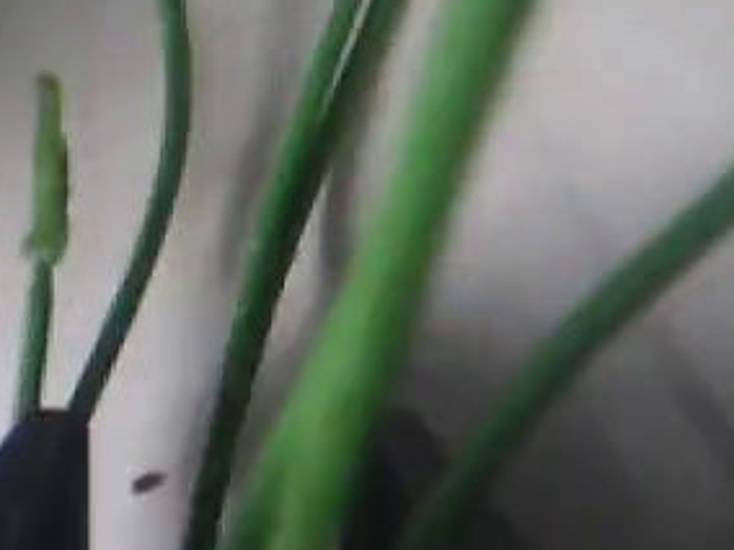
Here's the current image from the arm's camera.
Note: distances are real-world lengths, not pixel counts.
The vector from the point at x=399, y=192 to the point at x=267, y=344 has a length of 2.2cm.
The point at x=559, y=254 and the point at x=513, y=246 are 0.5cm apart.
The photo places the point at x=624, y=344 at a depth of 13.4cm.
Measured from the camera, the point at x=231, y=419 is 14.0cm away.
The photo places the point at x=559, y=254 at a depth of 13.4cm.
